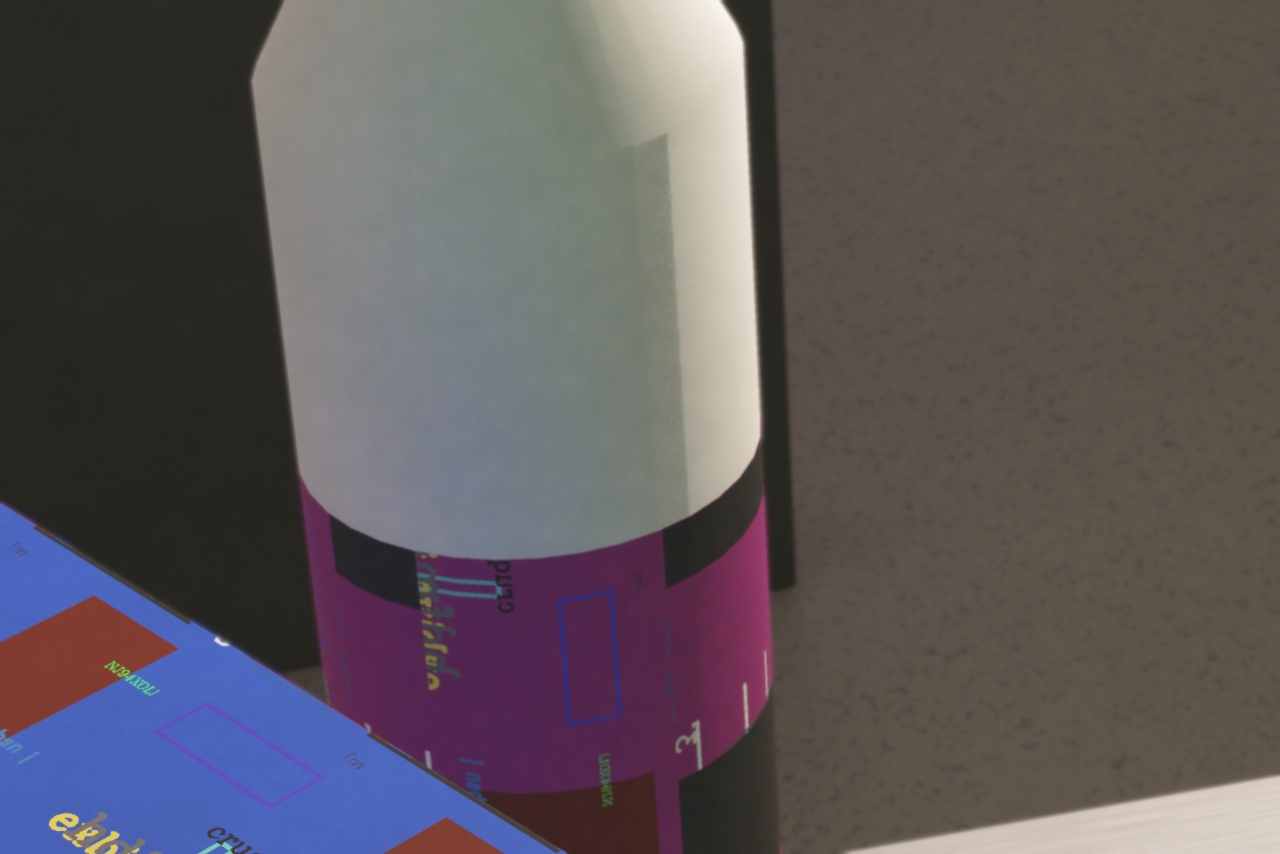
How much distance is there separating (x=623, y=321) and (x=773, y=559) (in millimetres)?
1451

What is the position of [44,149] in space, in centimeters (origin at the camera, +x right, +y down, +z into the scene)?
(-30.3, -14.1, 186.7)

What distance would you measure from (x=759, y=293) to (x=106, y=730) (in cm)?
149.8

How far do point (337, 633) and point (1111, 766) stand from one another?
1290 millimetres

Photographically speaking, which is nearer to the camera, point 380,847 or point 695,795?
point 380,847

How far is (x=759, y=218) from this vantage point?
6.475 feet

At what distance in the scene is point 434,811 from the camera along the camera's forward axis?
1.603 feet

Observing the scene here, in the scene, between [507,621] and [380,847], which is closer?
[380,847]

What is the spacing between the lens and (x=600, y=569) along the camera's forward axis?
0.660m

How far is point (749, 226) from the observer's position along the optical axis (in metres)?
0.665

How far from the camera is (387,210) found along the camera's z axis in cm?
62.5

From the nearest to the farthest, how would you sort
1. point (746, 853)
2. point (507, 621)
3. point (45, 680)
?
point (45, 680) < point (507, 621) < point (746, 853)

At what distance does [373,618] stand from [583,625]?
41 millimetres

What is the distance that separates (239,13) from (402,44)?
125.3 centimetres

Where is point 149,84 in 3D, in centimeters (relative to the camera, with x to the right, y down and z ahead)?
(-24.9, -17.4, 186.2)

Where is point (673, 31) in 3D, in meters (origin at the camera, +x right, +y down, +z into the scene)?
(0.006, -0.068, 0.631)

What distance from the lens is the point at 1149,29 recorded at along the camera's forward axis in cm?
272.7

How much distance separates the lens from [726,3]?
6.256 ft

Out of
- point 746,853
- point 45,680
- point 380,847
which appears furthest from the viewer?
point 746,853

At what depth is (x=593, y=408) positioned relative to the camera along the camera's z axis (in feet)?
2.111

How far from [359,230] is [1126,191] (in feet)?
6.283

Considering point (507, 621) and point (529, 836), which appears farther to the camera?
point (507, 621)

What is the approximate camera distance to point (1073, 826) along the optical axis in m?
0.834
